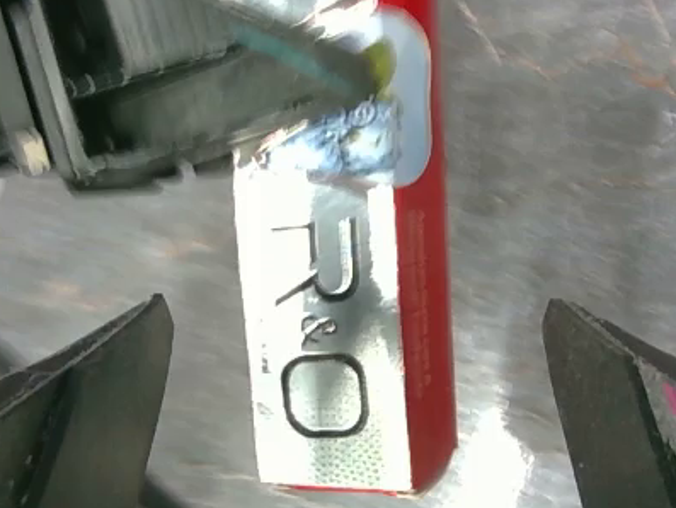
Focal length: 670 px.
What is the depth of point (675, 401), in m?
0.089
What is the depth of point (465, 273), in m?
0.328
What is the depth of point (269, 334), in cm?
19.1
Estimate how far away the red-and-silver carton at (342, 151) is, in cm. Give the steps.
Physical size: about 6.0 cm
Edge pixels: (239, 157), (443, 147)
Size in pixels = sqrt((443 - 239)^2 + (157 - 147)^2) = 204 px
Distance = focal length * physical size / size in pixels = 670 * 6.0 / 204 = 19.7 cm
